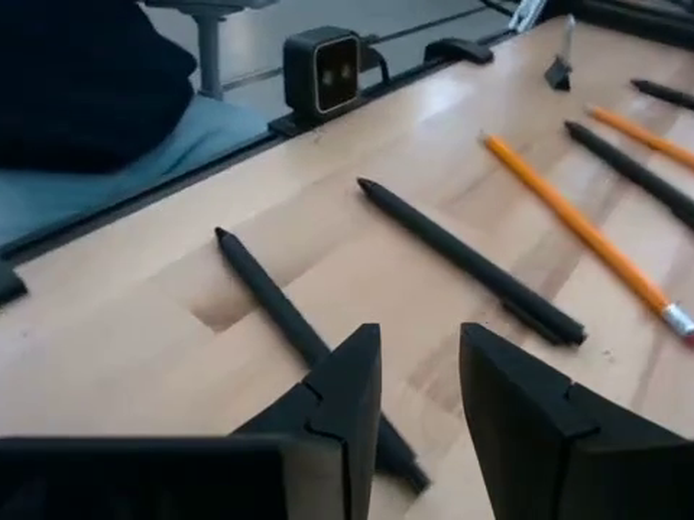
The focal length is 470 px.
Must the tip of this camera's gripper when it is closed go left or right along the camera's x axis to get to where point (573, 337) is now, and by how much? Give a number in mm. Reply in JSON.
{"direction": "right", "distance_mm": 75}

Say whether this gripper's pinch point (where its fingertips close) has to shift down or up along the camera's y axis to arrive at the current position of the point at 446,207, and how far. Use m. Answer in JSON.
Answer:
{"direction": "up", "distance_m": 0.048}

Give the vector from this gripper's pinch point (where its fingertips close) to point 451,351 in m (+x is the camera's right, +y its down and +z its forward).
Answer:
(0.025, 0.017, 0.074)

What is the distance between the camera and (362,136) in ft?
1.00

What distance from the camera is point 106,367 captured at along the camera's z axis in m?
0.17

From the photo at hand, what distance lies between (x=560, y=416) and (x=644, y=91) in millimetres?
440

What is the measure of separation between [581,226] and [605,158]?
0.299 ft

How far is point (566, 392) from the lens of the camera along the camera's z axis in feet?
0.22

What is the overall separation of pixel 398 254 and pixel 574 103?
0.25 metres

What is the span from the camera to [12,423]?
0.507 feet

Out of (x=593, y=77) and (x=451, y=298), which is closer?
(x=451, y=298)

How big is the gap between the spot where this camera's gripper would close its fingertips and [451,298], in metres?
0.10

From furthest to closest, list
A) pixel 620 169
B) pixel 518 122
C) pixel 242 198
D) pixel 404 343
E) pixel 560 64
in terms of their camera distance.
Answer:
1. pixel 560 64
2. pixel 518 122
3. pixel 620 169
4. pixel 242 198
5. pixel 404 343

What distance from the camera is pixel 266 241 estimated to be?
225mm

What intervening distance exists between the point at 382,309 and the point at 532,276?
0.250 ft

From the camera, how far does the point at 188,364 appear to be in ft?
0.57

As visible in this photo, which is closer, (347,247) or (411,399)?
(411,399)

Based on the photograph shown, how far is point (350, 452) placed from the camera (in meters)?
0.06

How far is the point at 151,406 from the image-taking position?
16.1cm

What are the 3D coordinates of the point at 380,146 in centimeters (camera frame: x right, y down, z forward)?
(2.2, -7.2, 29.8)

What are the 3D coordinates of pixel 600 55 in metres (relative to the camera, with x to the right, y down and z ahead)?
(0.258, -0.208, 0.459)

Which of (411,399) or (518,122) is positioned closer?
(411,399)

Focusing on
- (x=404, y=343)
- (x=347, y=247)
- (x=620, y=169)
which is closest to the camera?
(x=404, y=343)

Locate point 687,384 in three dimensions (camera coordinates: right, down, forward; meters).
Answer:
(0.134, 0.049, 0.175)

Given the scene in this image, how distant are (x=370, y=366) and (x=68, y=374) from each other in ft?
0.45

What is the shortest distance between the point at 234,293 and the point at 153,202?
8.0cm

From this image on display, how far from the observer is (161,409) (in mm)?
160
